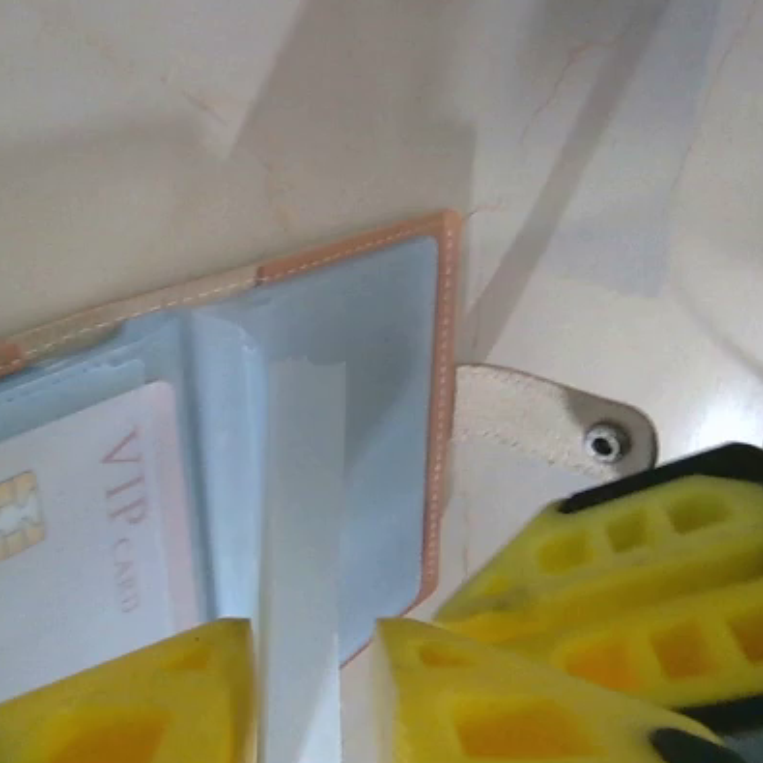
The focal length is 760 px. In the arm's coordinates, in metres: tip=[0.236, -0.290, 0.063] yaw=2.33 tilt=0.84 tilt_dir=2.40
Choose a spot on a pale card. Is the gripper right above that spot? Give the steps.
Pale card: pixel (0, 510)
Spot straight below the gripper: (132, 540)
Offset right in the image ≈ -0.019 m
Offset up in the image ≈ 0.014 m
Image right, in the arm's axes = (cos(yaw), sin(yaw)) = (cos(2.33), sin(2.33)) = (-0.688, 0.725)
Image up, in the arm's axes = (-sin(yaw), cos(yaw)) = (-0.725, -0.688)
Move = offset right × image right + offset up × image up = -0.019 × (-0.688, 0.725) + 0.014 × (-0.725, -0.688) = (0.003, -0.023) m
Goal = tip + move = (0.236, -0.290) + (0.003, -0.023) = (0.239, -0.313) m
Distance to move = √(0.003² + (-0.023)²) = 0.023 m
Lined up (within 0.02 m)? 0.023 ≥ 0.02, so no
